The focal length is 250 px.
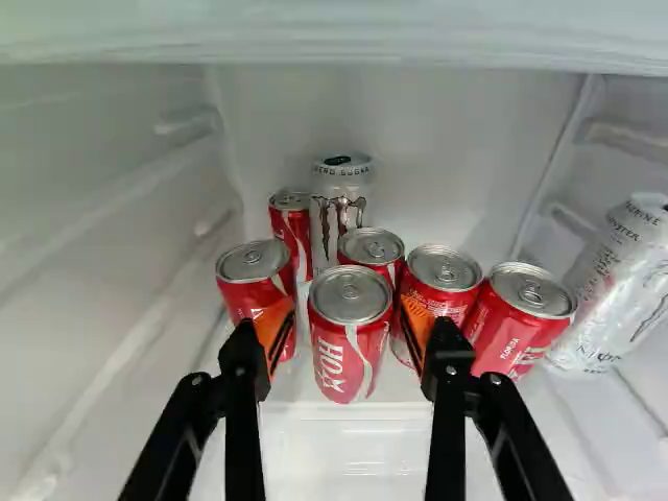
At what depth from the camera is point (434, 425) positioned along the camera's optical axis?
3.81 inches

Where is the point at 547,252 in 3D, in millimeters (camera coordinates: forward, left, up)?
(303, -250, 10)

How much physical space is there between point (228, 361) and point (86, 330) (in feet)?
0.261

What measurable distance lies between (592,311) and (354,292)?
180mm

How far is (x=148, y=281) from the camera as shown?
0.555ft

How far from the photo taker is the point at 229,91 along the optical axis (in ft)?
0.827

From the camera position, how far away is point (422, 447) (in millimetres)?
344

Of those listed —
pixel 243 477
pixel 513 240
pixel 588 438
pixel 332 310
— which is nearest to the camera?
pixel 243 477

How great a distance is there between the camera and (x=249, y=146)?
0.917ft

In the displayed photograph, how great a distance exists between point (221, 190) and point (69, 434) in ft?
0.729

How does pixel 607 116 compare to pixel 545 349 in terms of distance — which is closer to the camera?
pixel 545 349

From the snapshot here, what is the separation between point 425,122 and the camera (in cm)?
26.7

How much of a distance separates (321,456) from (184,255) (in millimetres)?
322

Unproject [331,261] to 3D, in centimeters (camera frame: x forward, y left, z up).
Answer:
(25.5, 1.3, -0.1)

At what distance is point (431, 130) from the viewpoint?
0.271 m

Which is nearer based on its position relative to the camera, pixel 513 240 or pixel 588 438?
pixel 588 438

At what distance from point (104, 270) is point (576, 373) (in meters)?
0.350

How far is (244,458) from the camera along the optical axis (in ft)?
0.280

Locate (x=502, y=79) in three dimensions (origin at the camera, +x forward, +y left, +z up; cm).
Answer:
(24.4, -15.8, 18.0)

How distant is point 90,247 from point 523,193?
406 millimetres

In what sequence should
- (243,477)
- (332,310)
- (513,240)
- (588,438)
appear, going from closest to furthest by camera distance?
(243,477) → (332,310) → (588,438) → (513,240)

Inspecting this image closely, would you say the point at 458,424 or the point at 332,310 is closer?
the point at 458,424

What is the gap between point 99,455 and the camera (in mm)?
129
